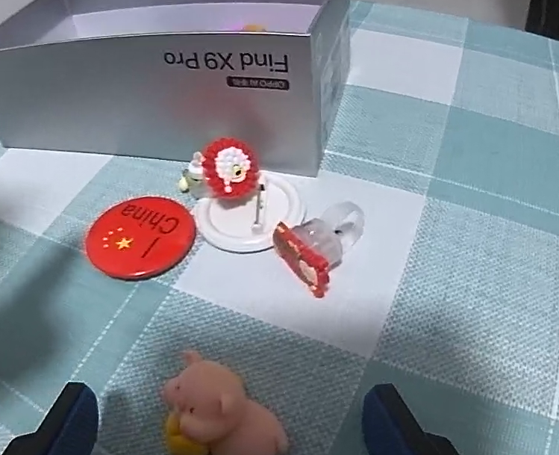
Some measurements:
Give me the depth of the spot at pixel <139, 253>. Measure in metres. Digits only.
0.158
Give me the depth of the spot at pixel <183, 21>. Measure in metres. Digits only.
0.249
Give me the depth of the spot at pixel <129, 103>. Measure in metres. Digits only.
0.183
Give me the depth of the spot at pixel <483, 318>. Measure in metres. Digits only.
0.138
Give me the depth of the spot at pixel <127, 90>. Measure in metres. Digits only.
0.178
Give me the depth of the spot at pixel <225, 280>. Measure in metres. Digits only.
0.155
